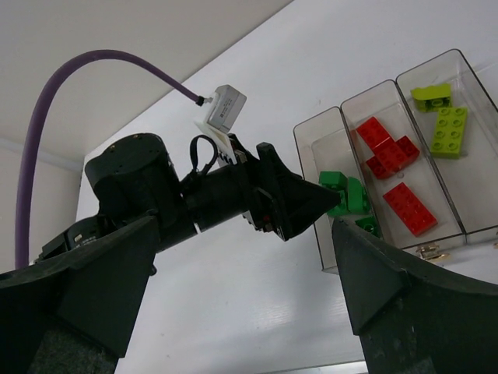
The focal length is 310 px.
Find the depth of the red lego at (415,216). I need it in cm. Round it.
Roughly 37cm from the viewpoint.
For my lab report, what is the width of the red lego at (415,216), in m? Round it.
I'd estimate 0.03m.
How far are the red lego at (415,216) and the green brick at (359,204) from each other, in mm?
It's about 70mm.
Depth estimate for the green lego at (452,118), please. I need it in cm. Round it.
39cm from the camera.
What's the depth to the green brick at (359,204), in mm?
It's roughly 410mm from the lens.
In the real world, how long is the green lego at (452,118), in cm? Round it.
I'd say 7cm.
